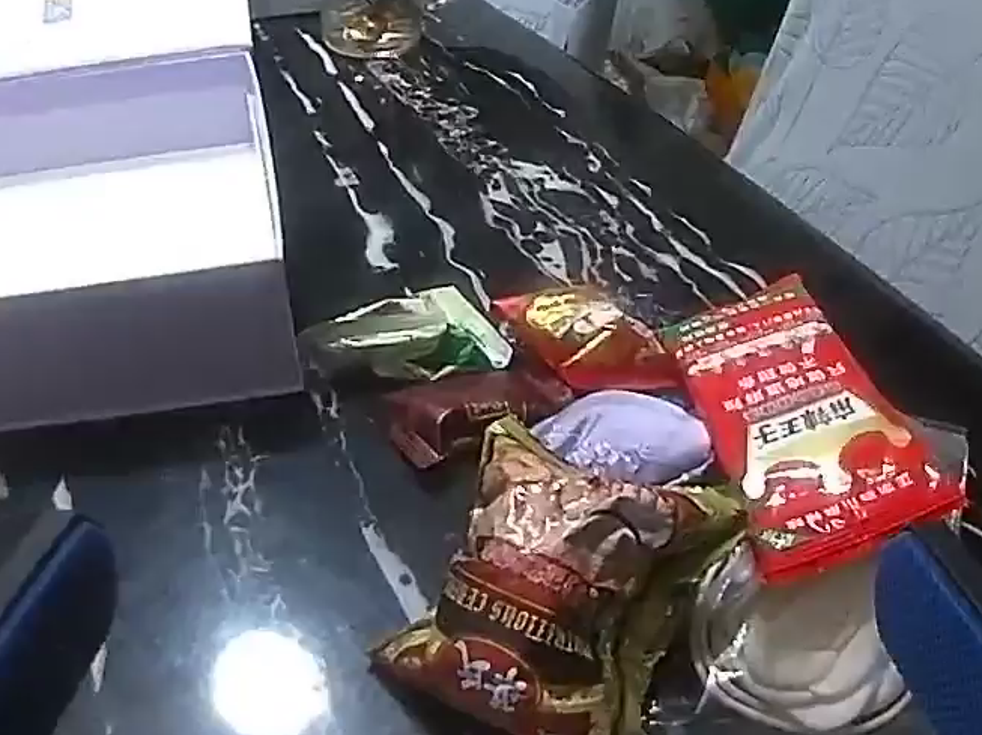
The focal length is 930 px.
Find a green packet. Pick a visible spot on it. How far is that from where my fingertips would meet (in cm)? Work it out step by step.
Where the fingertips would meet: at (483, 493), depth ≈ 13.1 cm
Green packet: at (411, 337), depth ≈ 33.5 cm
Forward = object depth - fingertip depth = 33.5 - 13.1 = 20.4 cm
Right of the fingertips ≈ -2.7 cm
Down from the fingertips ≈ -0.4 cm
Total distance = √(forward² + right² + down²) = √(20.4² + (-2.7)² + (-0.4)²) = 20.6 cm
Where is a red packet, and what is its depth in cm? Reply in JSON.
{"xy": [829, 466], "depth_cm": 23.7}
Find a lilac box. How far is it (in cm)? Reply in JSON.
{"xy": [51, 229], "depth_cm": 42.4}
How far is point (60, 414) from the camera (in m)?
0.31
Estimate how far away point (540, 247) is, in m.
0.43
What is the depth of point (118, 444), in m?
0.31
